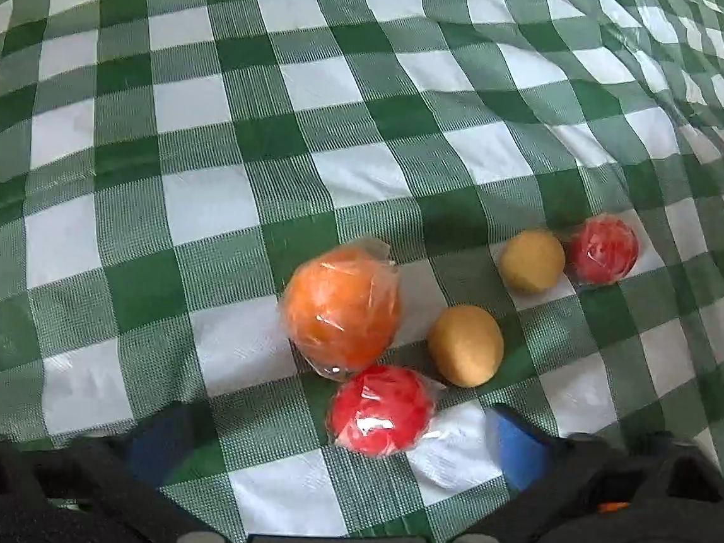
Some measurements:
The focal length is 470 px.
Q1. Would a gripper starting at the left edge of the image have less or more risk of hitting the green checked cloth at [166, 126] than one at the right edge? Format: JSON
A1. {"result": "more"}

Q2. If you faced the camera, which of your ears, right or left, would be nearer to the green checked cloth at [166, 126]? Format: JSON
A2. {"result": "right"}

